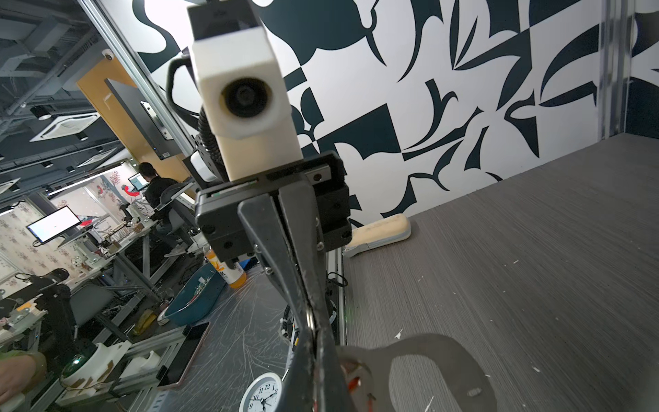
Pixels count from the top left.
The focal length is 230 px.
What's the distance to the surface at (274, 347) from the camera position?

About 51.4 centimetres.

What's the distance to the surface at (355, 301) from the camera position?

About 51.5 centimetres.

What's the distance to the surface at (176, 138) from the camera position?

About 68.9 centimetres.

